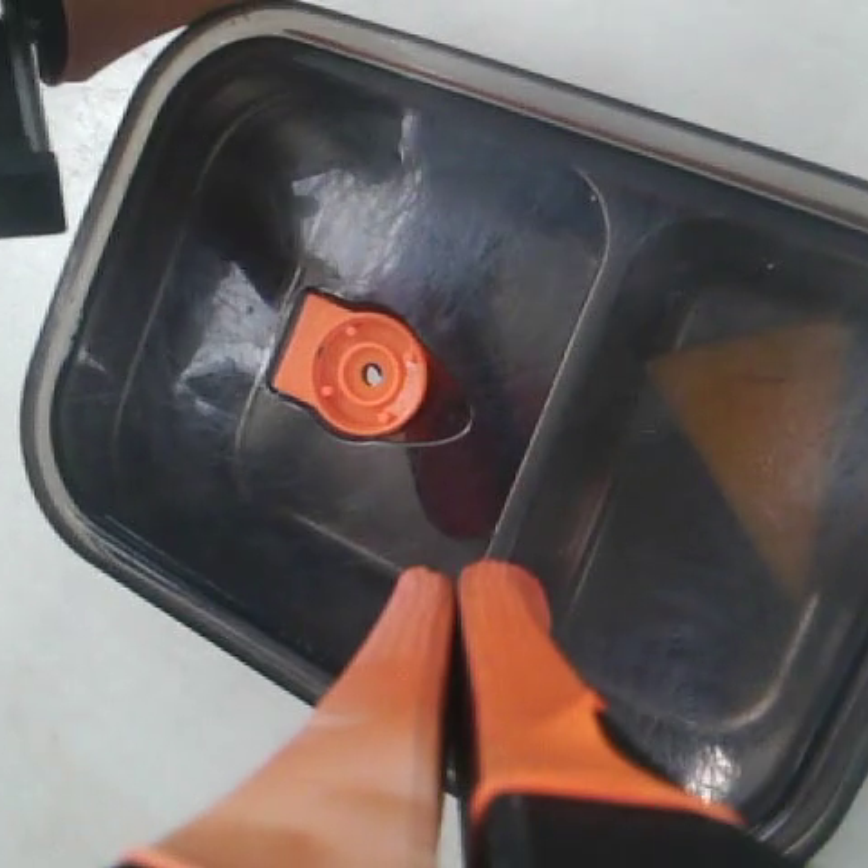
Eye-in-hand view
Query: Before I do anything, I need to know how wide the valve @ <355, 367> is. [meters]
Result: about 0.041 meters
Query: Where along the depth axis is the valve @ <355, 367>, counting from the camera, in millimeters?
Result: about 229 millimeters
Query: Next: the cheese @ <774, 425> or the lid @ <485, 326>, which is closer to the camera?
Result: the cheese
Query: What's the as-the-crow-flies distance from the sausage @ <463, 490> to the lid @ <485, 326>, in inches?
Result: about 2.0 inches
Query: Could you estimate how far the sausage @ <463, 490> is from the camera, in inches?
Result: about 10.9 inches
